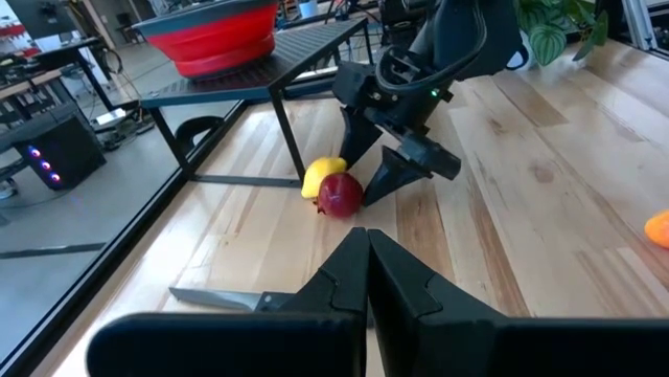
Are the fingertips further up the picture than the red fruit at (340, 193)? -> No.
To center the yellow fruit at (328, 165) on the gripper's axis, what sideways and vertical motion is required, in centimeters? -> 2.1 centimeters to the left and 5.4 centimeters down.
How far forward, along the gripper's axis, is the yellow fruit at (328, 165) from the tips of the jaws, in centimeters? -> About 29.1 centimeters.
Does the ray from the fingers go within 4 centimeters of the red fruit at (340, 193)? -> No.
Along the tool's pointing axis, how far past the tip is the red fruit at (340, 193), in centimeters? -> About 23.9 centimeters.
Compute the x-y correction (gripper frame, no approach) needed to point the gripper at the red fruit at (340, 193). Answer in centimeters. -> 0.7 centimeters to the left and 6.8 centimeters down.
